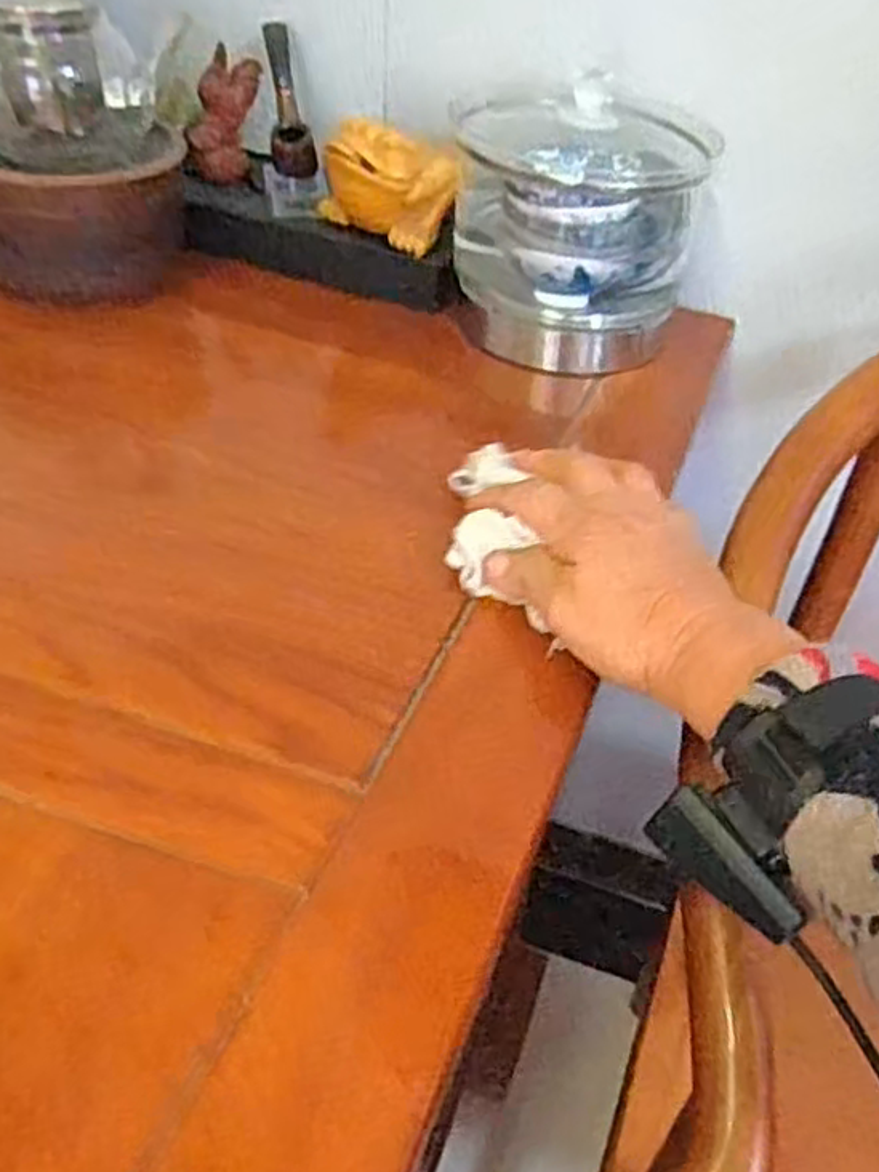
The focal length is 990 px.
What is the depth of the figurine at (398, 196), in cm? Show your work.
Opposite edges: (321, 156), (455, 203)
Physical size ≈ 9.0 cm
Size in the image = √((455 - 321)² + (203 - 156)²) = 142 px
Distance from the camera = focal length · physical size / size in the image = 990 · 9.0 / 142 = 62.7 cm
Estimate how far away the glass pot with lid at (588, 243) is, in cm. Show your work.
Opposite edges: (586, 77), (586, 376)
Physical size ≈ 19.0 cm
Size in the image = 376 - 77 = 299 px
Distance from the camera = focal length · physical size / size in the image = 990 · 19.0 / 299 = 62.9 cm
